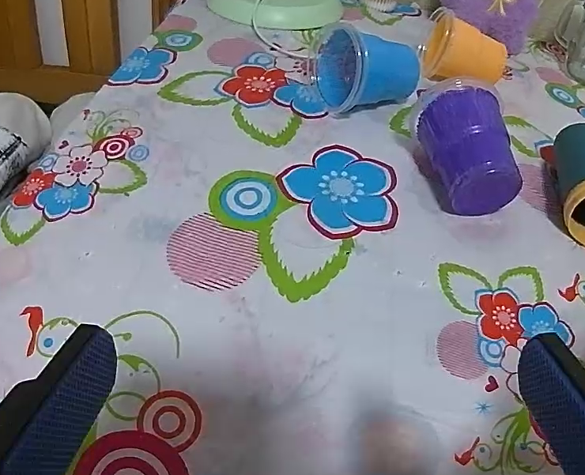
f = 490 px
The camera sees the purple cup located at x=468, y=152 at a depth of 31.0 cm.
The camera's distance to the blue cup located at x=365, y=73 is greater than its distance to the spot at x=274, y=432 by 14.8 cm.
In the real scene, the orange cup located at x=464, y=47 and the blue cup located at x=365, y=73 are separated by 14.5 cm, point to point.
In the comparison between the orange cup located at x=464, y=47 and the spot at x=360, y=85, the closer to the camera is the spot at x=360, y=85.
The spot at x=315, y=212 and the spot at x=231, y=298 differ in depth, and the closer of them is the spot at x=231, y=298.
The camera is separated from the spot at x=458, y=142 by 31.7 cm.
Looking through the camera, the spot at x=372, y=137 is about 39.2 cm away.
